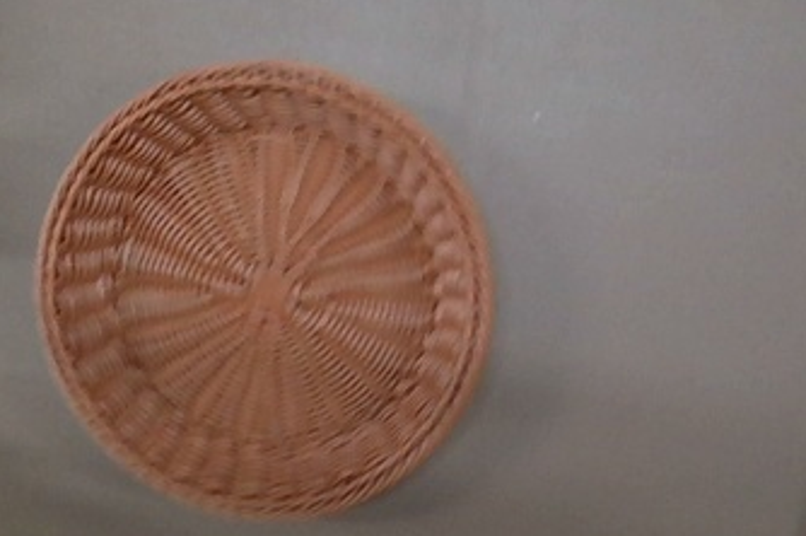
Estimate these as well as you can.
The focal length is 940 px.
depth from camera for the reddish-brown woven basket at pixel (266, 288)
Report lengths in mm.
634
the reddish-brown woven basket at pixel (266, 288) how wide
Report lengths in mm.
291
